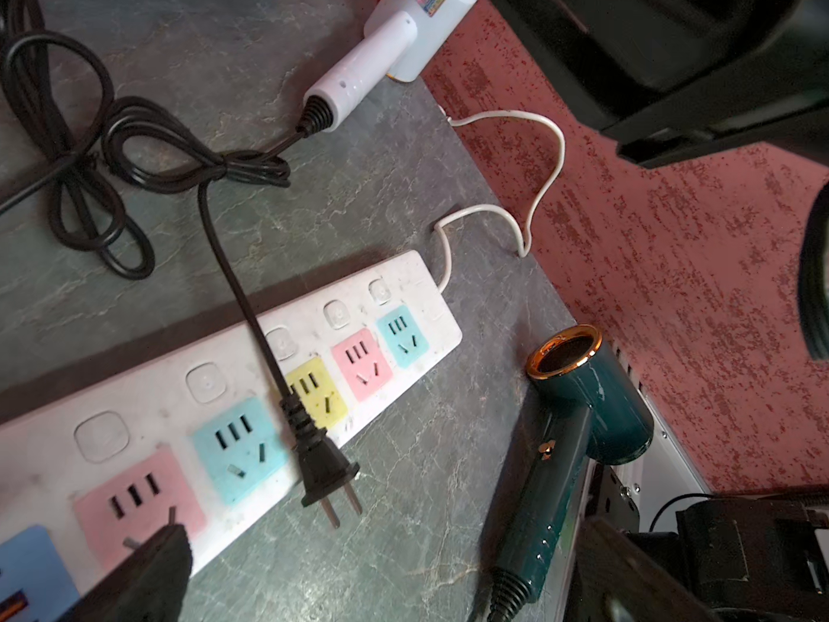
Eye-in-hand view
Suppose the black plug located at [329, 471] stays put and the long white pastel-socket power strip located at [176, 434] is blown toward it. Would the long white pastel-socket power strip located at [176, 434] drift to the right in the photo?
(A) yes
(B) no
=> A
If this image were mirrored left-to-right, would the long white pastel-socket power strip located at [176, 434] then be to the left or right of the black plug located at [329, 471]?
(A) left
(B) right
=> B
